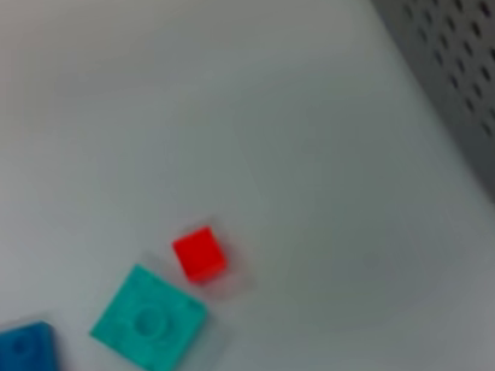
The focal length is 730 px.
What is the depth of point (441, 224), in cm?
27.7
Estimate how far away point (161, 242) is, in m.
0.286
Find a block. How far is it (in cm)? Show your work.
Position in the image: (152, 322)
Opposite edges: (114, 299), (188, 346)
Apparent size = √((188 − 114)² + (346 − 299)²) = 88 px
True size ≈ 3.4 cm
Distance = focal length × true size ÷ apparent size = 730 × 3.4 ÷ 88 = 28.2 cm
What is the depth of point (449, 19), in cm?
22.3
